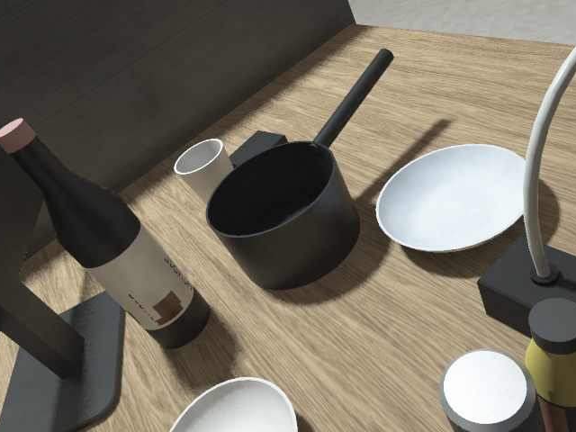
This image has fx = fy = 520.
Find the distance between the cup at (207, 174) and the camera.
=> It's roughly 0.724m from the lens.
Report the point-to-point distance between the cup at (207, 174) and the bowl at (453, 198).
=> I get 0.333m.
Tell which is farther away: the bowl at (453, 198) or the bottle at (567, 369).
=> The bowl, it's more distant.
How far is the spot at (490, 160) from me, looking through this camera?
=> 0.591m, roughly.
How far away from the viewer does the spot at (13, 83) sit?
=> Its depth is about 0.849m.
